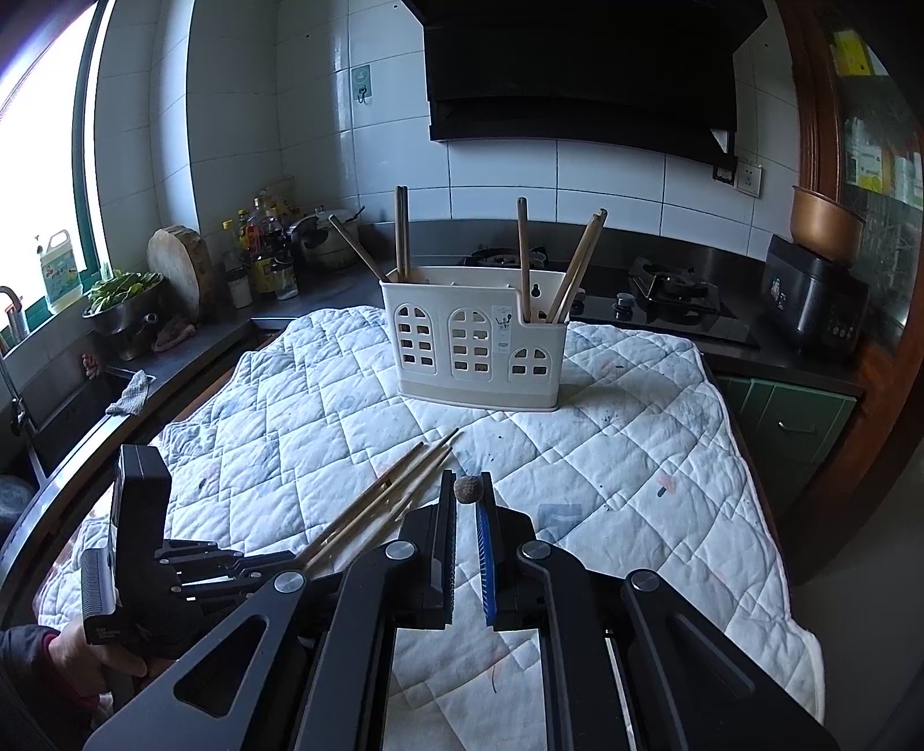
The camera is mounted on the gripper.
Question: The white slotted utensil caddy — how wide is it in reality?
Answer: 18.6 cm

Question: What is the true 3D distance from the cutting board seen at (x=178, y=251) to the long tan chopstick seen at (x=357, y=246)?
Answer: 72.5 cm

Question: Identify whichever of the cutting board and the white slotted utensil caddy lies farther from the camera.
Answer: The cutting board

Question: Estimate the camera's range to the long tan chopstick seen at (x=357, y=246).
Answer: 31.9 cm

